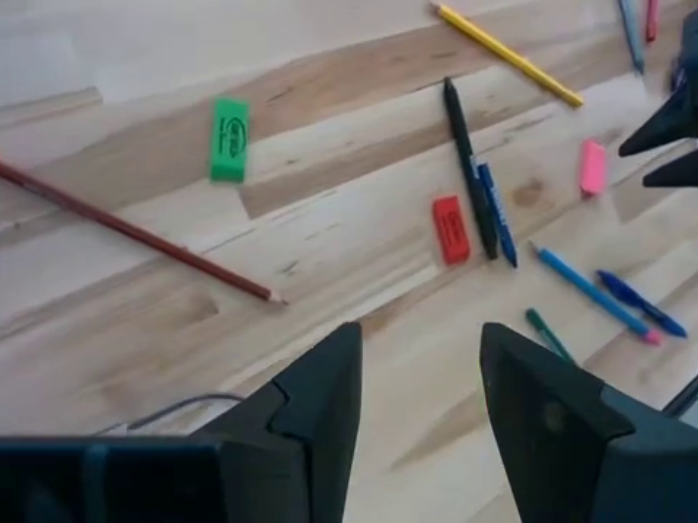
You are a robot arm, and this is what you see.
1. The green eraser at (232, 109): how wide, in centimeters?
2.0
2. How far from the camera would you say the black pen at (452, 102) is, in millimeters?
360
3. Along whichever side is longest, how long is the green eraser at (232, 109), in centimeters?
5.0
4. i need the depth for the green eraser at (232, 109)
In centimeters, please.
28.7
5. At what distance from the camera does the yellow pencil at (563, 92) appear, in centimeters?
41.4
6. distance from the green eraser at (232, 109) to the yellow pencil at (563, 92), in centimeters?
28.6
